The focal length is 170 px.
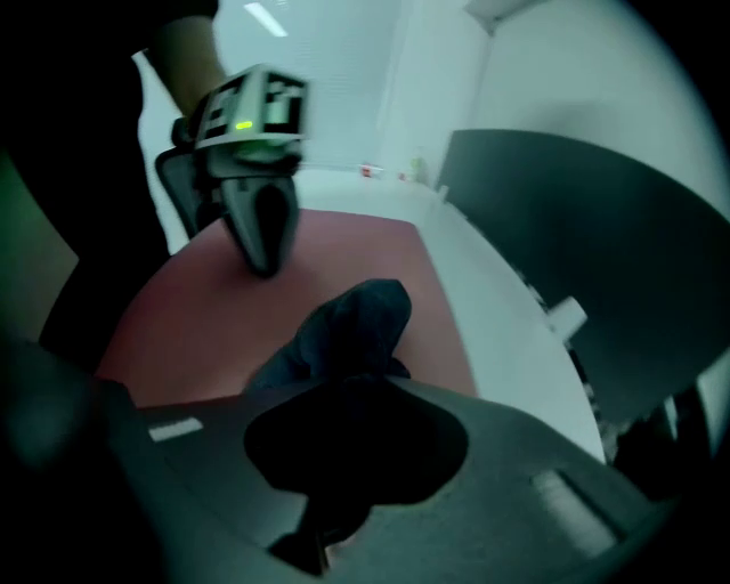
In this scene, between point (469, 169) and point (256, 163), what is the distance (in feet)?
1.774

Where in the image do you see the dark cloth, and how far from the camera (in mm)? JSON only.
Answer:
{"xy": [349, 324], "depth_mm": 119}

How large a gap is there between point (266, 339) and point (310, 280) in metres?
0.082

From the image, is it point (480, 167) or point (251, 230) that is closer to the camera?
point (251, 230)

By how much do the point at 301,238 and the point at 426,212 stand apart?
0.333 m

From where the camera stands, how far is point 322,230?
0.276 meters

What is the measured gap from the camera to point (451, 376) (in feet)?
0.409

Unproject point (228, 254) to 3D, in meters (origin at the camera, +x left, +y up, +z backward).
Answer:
(0.199, 0.051, -0.212)

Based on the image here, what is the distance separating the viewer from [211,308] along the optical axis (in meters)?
0.147

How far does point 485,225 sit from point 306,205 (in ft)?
1.397

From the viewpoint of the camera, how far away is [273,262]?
172 millimetres

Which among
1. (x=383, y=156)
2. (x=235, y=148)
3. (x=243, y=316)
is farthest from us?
(x=383, y=156)

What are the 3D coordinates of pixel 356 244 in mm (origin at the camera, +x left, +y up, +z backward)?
(12, 68, -253)

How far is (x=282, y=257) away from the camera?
180 mm

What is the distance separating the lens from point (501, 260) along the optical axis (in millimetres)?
279

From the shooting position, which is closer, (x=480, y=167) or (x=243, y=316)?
(x=243, y=316)

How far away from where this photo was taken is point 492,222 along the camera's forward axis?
0.326 m

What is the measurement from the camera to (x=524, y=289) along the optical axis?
22.1 cm
